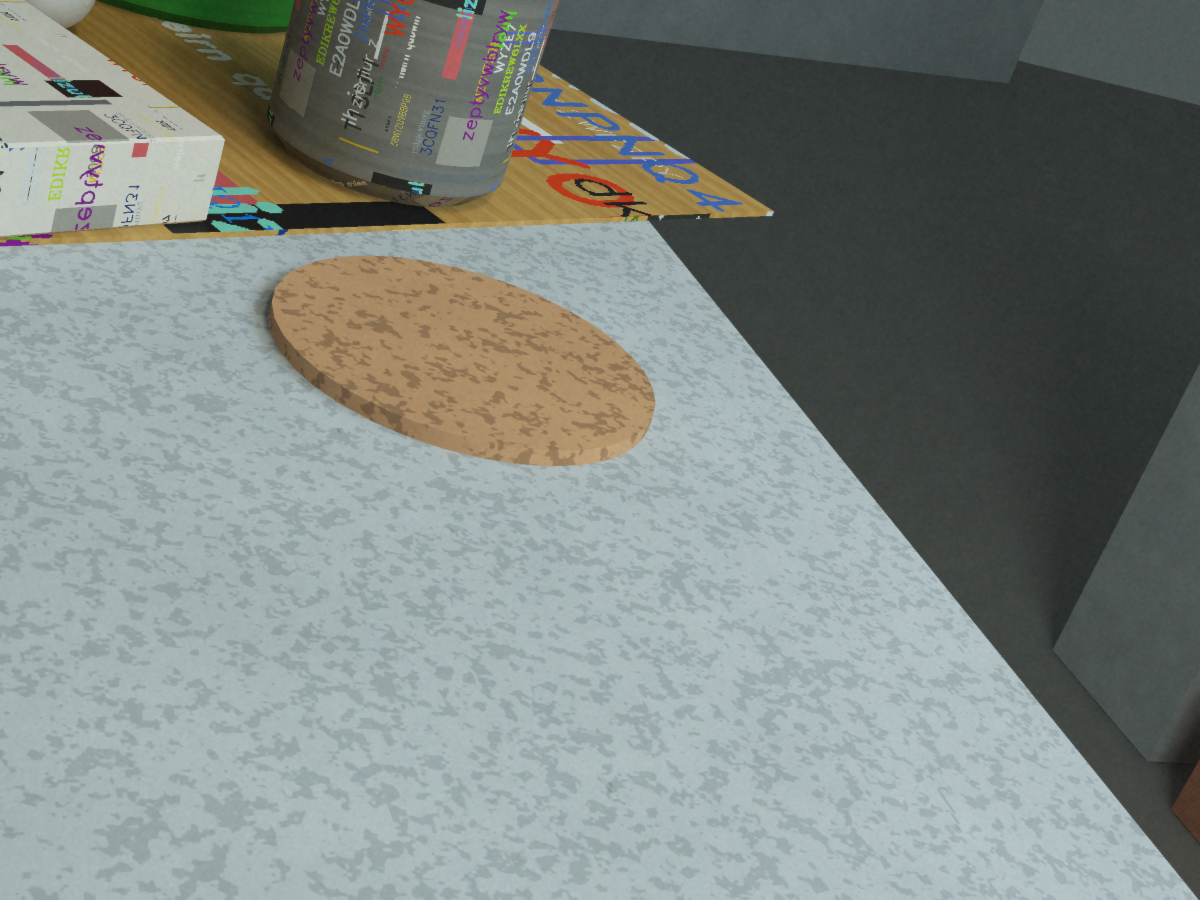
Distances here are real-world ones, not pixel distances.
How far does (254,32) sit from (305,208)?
144 millimetres

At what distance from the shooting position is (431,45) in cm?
48.2

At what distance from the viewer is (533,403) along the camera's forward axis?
41.8 centimetres

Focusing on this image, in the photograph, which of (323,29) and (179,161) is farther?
(323,29)

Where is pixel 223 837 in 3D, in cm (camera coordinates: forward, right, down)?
(26.7, -5.5, 5.6)

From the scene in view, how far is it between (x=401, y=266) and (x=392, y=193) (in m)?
0.047

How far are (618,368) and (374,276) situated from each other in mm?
65

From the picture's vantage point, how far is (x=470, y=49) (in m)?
0.486

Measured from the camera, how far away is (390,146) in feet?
1.621

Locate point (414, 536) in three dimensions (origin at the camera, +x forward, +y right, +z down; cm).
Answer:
(35.8, -3.6, 1.7)

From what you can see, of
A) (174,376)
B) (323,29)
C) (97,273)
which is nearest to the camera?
(174,376)

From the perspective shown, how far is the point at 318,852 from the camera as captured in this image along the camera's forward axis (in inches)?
10.65

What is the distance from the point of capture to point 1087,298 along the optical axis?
3.969 m

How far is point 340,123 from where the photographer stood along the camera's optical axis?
494 mm

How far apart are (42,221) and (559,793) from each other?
0.199m

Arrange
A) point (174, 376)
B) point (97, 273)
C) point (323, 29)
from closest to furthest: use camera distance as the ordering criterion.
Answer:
point (174, 376), point (97, 273), point (323, 29)

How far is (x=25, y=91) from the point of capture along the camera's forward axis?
1.410 feet

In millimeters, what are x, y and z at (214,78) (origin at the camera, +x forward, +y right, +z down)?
(551, -116, -112)

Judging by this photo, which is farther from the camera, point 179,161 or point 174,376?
point 179,161

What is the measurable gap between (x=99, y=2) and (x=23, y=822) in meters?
0.385

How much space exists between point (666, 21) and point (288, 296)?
4.474m

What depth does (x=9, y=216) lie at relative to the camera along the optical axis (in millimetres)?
410
